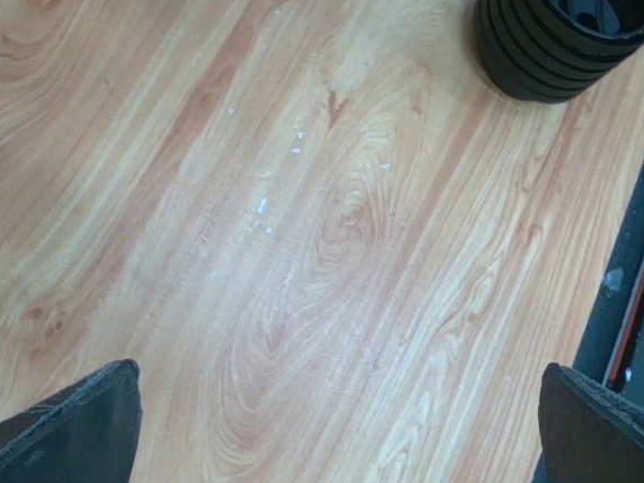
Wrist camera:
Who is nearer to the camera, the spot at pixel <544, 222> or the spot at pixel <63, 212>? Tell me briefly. Looks like the spot at pixel <63, 212>.
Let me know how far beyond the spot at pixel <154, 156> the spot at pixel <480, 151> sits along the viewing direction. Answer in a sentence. The spot at pixel <480, 151> is farther by 0.071 meters.
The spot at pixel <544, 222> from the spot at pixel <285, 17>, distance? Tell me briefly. roughly 0.200 meters
